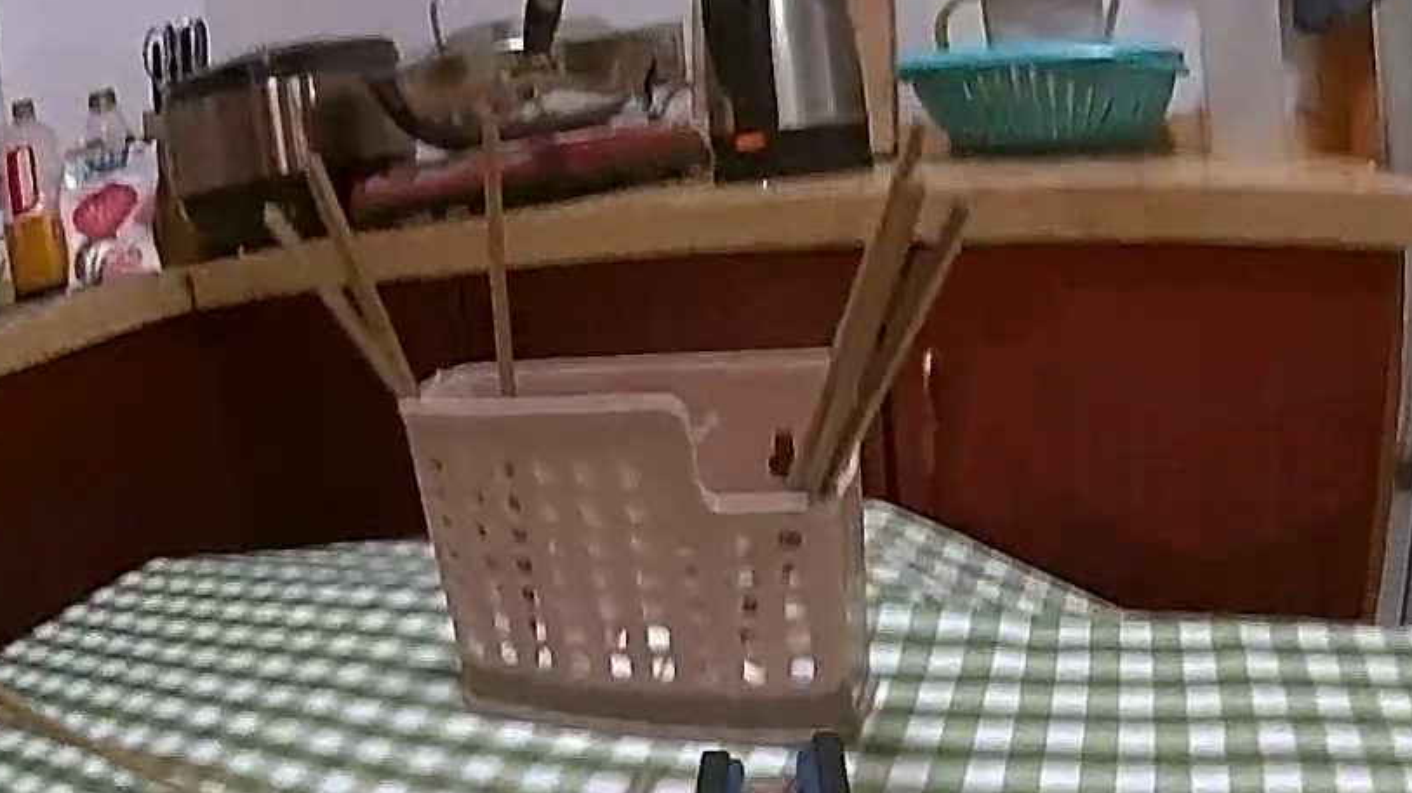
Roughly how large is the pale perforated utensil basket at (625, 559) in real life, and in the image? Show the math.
True size ≈ 15.6 cm
Edges: (627, 359), (640, 725)
Size in pixels = √((640 − 627)² + (725 − 359)²) = 366 px
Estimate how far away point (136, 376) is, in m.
0.94
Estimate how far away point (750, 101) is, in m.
0.88
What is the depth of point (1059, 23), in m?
0.96
